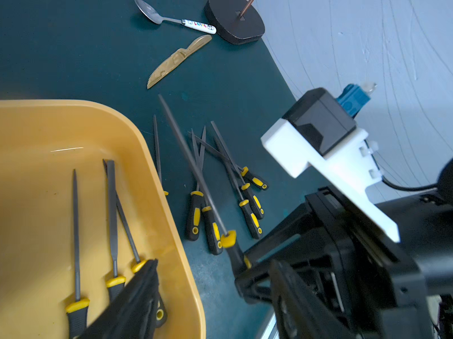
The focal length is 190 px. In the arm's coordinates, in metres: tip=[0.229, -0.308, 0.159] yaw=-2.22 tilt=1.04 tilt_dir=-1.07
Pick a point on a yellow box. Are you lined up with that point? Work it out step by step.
Yellow box: at (19, 144)
Going straight down, the gripper lands at: (140, 266)
Gap right in the picture: about -0.126 m
Gap up in the picture: about 0.094 m
Picture right, in the arm's axes = (cos(yaw), sin(yaw)) = (cos(-2.22), sin(-2.22)) = (-0.605, -0.797)
Picture up, in the arm's axes = (-sin(yaw), cos(yaw)) = (0.797, -0.605)
Move = gap right * picture right + gap up * picture up = -0.126 * (-0.605, -0.797) + 0.094 * (0.797, -0.605) = (0.151, 0.044) m
New position = tip + move = (0.229, -0.308) + (0.151, 0.044) = (0.380, -0.264) m
Distance to move = sqrt(0.151^2 + 0.044^2) = 0.157 m
Lined up (within 0.02 m)? 0.157 >= 0.02, so no
